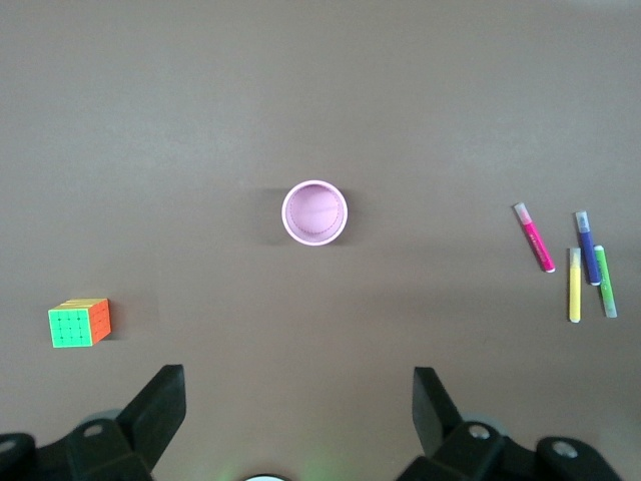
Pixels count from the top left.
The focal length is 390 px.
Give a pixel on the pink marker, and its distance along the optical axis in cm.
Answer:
x=533, y=237, 64.7 cm
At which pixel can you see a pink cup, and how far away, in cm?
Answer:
x=315, y=212, 62.5 cm
